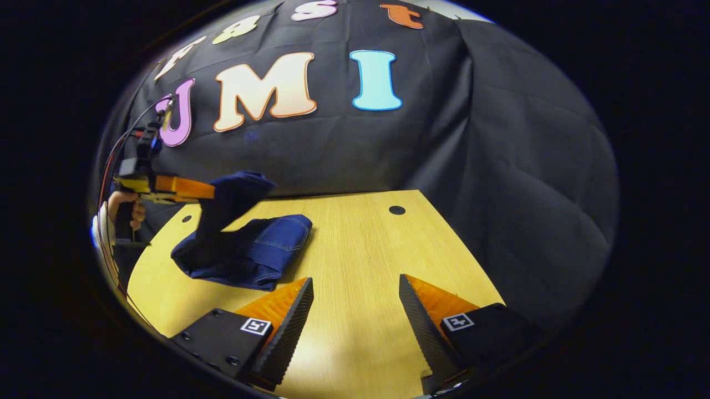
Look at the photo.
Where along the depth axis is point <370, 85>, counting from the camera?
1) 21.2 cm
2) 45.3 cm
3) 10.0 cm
2
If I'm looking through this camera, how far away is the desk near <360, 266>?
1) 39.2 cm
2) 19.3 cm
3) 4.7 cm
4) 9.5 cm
1
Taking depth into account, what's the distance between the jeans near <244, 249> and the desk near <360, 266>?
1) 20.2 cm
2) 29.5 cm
2
